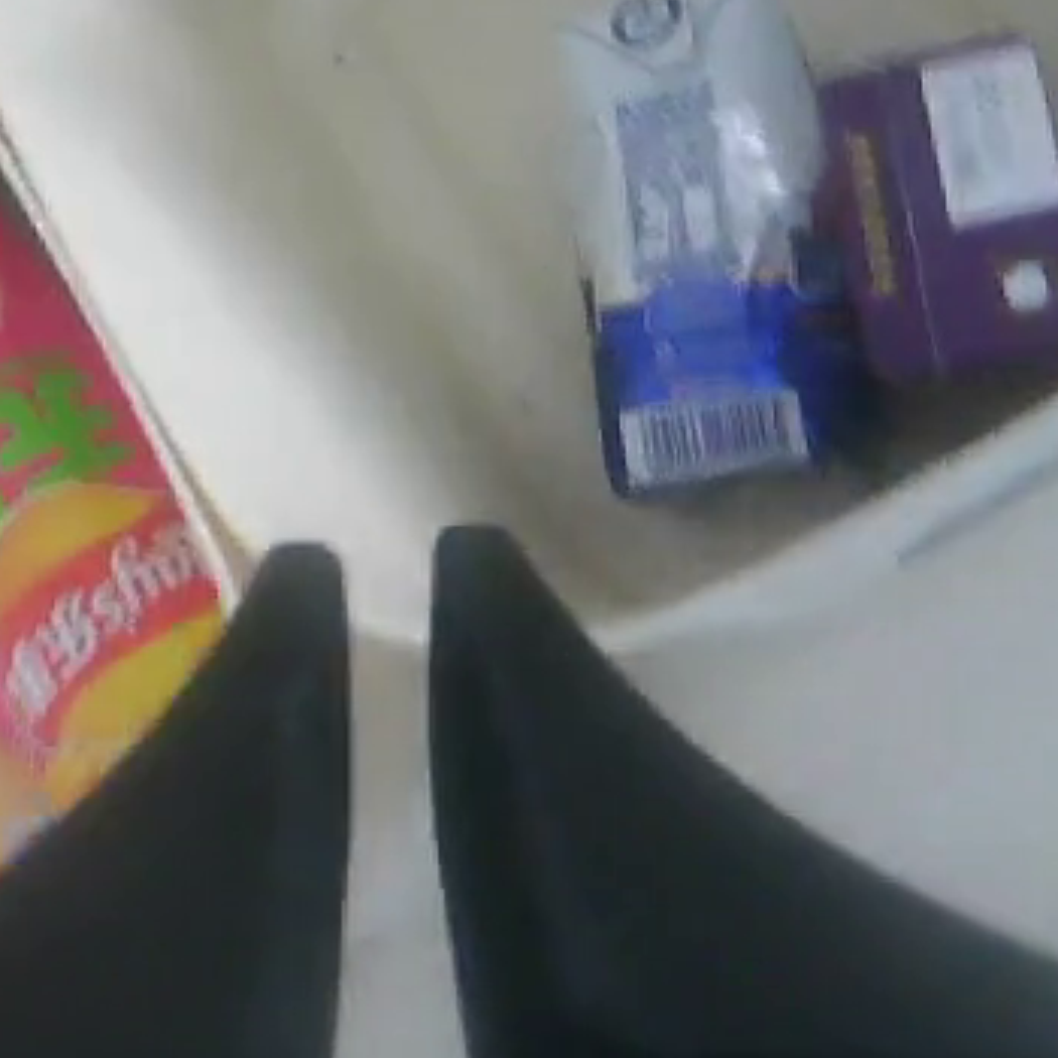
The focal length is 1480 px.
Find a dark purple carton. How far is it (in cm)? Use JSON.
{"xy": [956, 210], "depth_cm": 23.1}
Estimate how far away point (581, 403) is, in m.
0.331
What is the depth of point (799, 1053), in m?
0.054
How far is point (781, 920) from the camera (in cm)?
6.7
